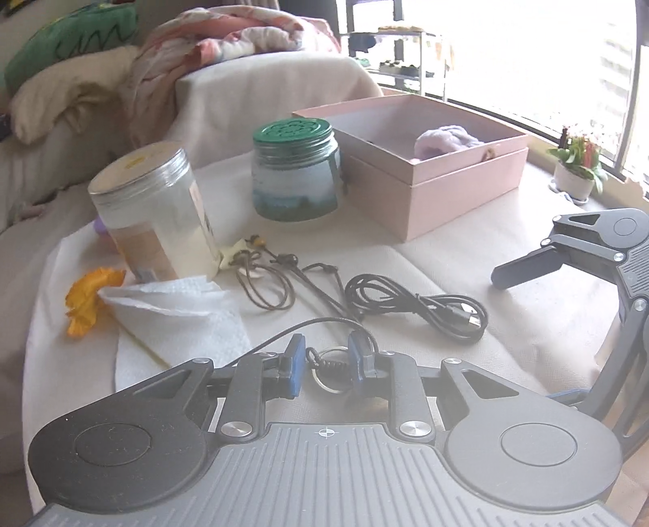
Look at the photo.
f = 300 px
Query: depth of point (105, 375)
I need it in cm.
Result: 16.2cm
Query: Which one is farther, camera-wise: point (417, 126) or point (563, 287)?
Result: point (417, 126)
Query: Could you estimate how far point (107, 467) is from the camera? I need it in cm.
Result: 3.7cm
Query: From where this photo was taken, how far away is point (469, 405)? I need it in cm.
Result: 6.5cm
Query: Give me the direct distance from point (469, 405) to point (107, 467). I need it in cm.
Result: 8.4cm
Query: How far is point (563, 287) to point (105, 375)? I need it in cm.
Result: 35.3cm
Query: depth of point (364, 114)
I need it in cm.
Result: 36.5cm
